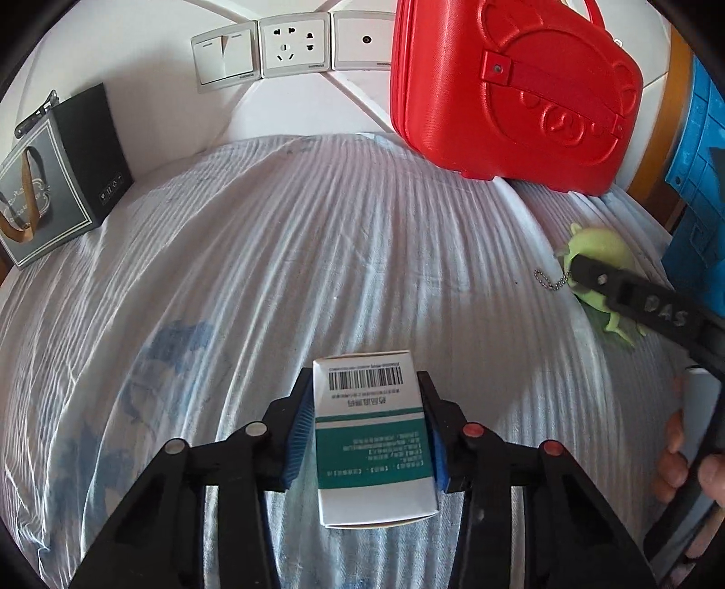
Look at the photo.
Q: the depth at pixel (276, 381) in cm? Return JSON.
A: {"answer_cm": 12.6}
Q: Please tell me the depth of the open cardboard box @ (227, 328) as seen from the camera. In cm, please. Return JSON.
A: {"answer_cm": null}
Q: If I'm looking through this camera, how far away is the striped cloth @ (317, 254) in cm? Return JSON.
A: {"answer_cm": 17.7}
